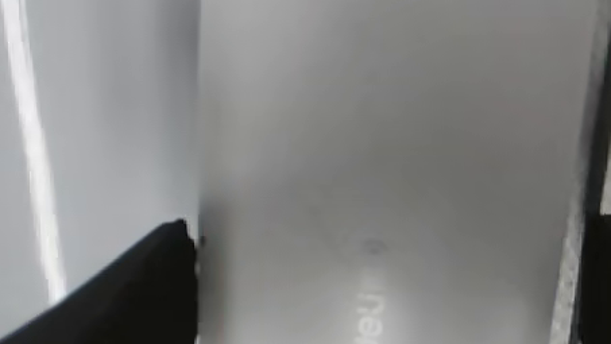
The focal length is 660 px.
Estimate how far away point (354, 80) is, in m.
0.11
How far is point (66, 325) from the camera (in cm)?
8.3
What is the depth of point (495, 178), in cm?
11.5
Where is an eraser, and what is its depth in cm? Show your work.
Location: (389, 177)
Edges: (203, 173), (575, 183)
Apparent size = √((575 - 203)² + (183 - 173)²) = 372 px
True size ≈ 6.4 cm
Depth = focal length · true size / apparent size = 660 · 6.4 / 372 = 11.4 cm
